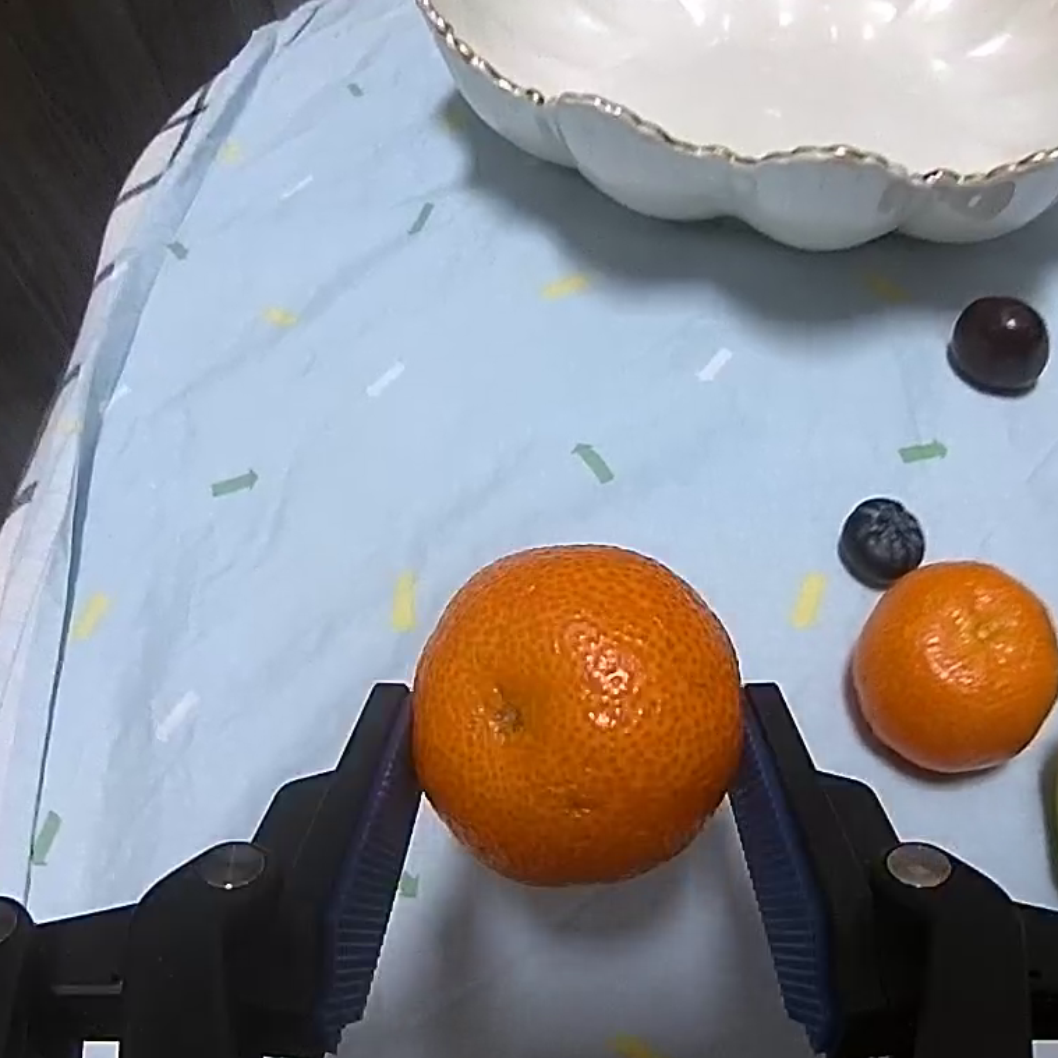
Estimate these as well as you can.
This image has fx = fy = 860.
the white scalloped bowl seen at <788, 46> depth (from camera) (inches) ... 13
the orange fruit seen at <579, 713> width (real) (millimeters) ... 41
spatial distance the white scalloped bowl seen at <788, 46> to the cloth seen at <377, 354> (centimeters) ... 23
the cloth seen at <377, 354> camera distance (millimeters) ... 252
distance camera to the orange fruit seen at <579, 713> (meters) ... 0.10
